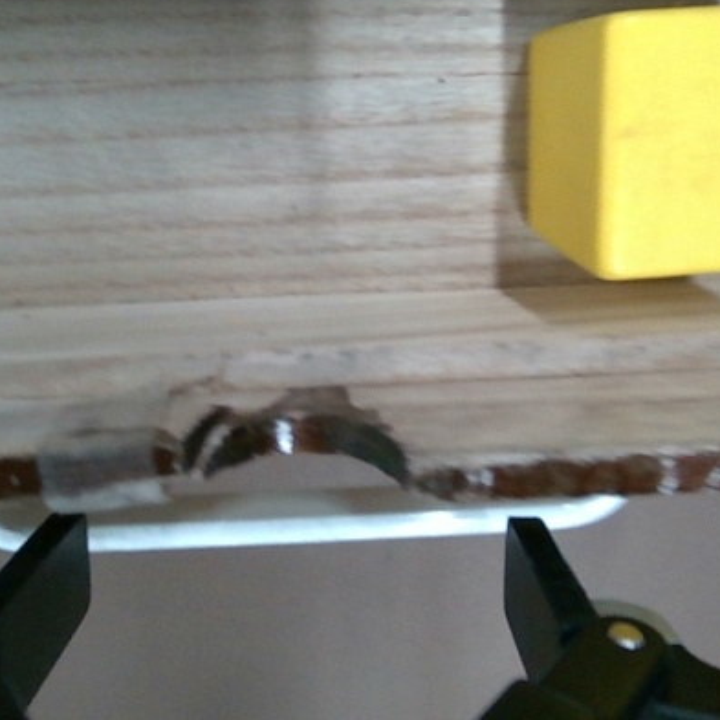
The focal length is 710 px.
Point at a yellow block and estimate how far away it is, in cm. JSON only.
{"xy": [695, 132], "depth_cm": 13.1}
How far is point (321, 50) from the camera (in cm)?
17.2
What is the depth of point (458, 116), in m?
0.178
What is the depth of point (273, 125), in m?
0.177
